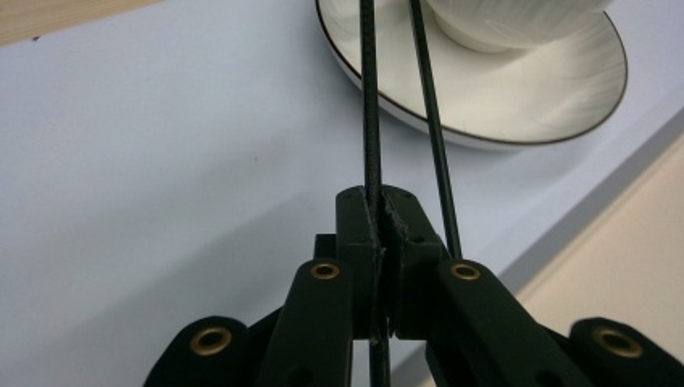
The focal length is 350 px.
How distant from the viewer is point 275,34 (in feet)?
0.68

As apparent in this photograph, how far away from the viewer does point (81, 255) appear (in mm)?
141

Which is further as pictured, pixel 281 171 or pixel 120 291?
pixel 281 171

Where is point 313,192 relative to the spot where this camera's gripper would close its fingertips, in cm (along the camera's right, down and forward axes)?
(-2.3, -0.7, 5.5)

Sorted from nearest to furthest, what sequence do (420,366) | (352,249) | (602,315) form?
(352,249) → (420,366) → (602,315)

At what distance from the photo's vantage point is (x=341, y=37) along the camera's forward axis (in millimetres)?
194

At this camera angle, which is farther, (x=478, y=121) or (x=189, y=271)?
(x=478, y=121)

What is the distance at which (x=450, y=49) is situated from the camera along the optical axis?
216 mm

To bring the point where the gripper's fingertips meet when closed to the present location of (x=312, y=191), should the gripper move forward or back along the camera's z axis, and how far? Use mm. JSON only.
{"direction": "forward", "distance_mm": 56}

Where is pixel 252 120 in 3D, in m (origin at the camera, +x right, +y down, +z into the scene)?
(-0.045, -0.038, 0.180)

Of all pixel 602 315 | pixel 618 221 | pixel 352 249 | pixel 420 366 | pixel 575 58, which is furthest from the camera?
pixel 575 58

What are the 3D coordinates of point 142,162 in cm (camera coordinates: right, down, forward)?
(-9.2, -1.4, 16.2)

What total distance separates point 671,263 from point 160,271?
24.3 centimetres

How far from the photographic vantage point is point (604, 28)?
21.3 centimetres

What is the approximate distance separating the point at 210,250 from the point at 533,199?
6.41 inches

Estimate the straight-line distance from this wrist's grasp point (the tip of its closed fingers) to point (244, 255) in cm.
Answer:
6.7

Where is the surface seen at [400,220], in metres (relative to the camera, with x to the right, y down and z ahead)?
(0.015, 0.007, 0.085)

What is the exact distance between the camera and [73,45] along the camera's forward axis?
184 millimetres

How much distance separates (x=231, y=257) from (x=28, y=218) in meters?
0.09

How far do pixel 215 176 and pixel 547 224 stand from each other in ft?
0.55

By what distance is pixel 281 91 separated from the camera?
0.626ft

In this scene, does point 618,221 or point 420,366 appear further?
point 618,221

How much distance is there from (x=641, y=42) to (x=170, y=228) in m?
0.35

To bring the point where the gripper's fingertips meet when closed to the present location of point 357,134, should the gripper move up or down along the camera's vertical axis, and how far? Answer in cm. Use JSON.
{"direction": "up", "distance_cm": 3.8}

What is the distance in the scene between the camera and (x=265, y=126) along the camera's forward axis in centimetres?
18.0

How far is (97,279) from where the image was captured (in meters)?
0.14

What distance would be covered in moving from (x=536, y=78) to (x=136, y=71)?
230mm
